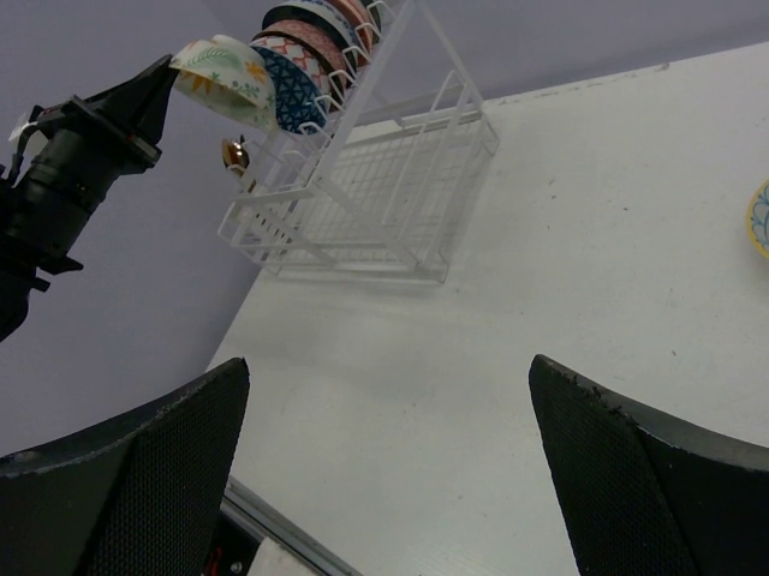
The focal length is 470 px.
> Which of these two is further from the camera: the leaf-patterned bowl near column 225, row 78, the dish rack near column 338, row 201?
The dish rack is deeper.
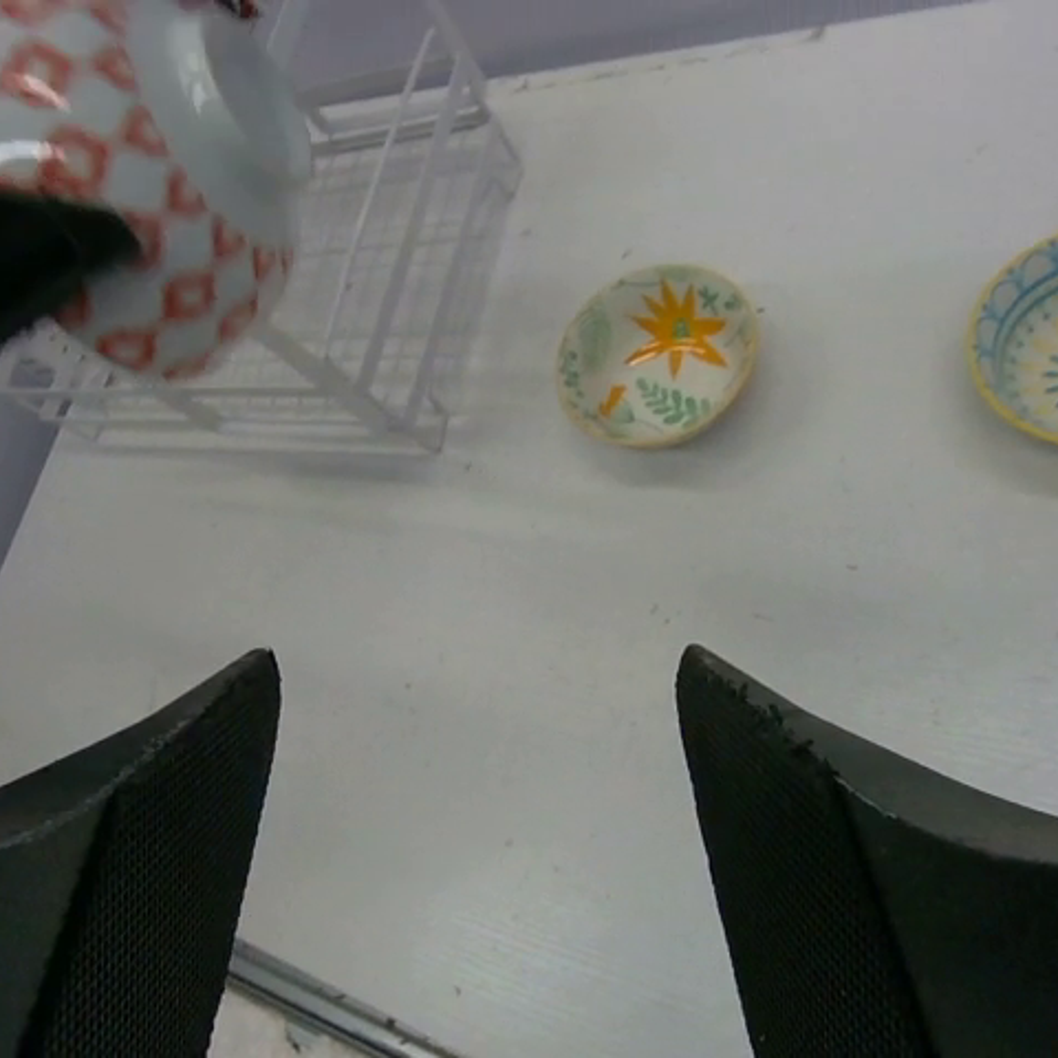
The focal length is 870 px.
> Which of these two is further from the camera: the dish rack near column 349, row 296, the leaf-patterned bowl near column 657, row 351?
The dish rack is deeper.
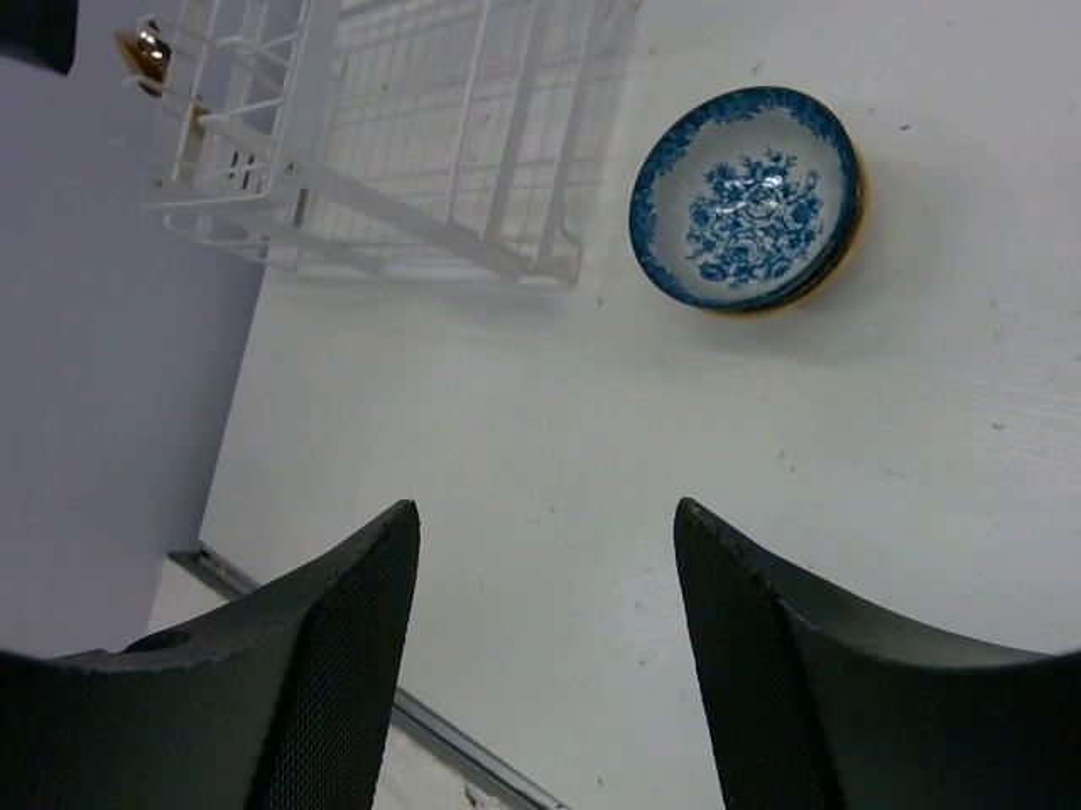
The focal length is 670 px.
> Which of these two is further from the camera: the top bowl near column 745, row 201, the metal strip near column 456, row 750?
The metal strip is deeper.
